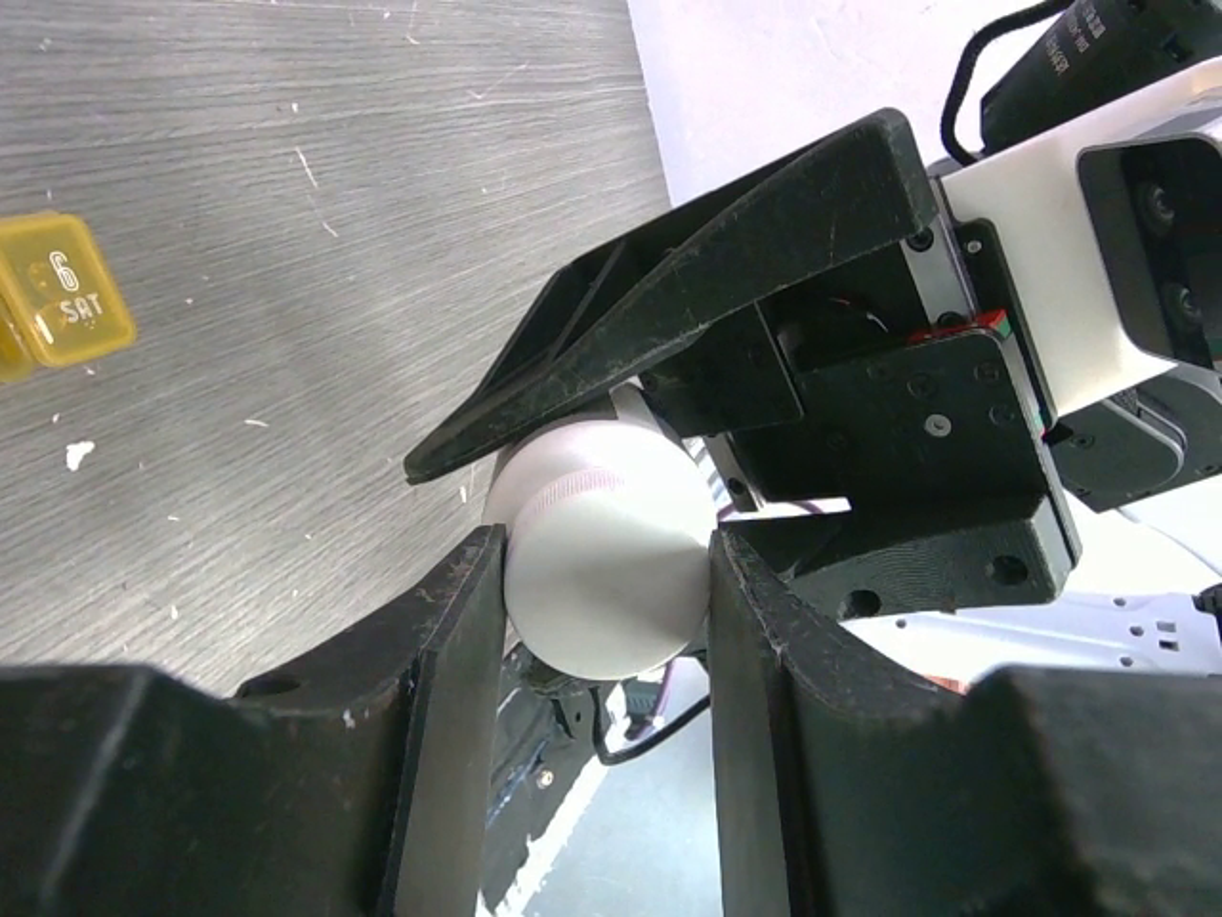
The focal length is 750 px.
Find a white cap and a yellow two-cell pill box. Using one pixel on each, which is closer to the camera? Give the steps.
White cap: at (604, 505), depth ≈ 13.2 cm
Yellow two-cell pill box: at (69, 316), depth ≈ 21.5 cm
Depths: 13.2 < 21.5
Closer to the camera: white cap
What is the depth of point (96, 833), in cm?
3.2
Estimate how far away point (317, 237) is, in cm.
32.2
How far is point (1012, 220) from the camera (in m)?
0.150
